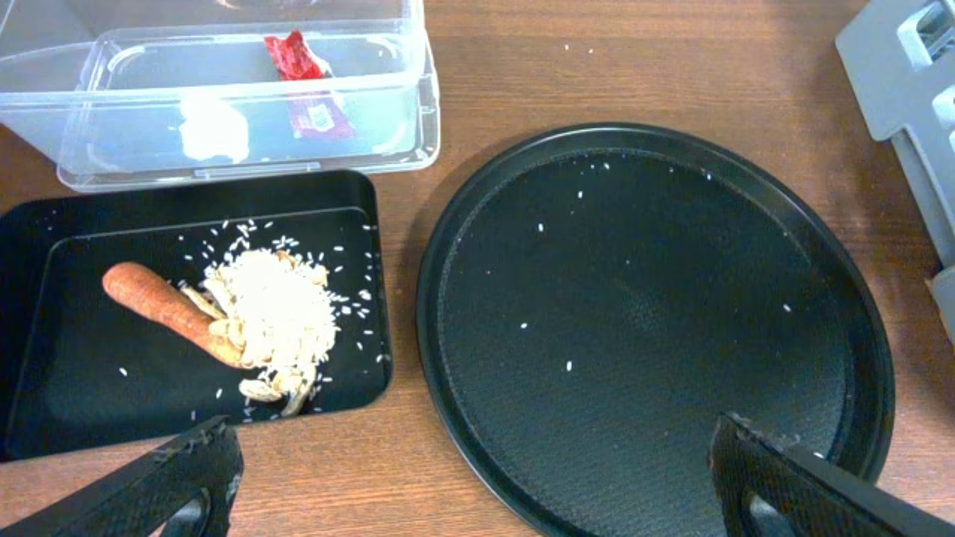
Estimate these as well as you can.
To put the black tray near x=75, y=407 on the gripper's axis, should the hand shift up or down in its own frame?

down

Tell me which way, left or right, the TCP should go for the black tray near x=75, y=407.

left

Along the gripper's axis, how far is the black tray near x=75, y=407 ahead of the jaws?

approximately 18.1 cm

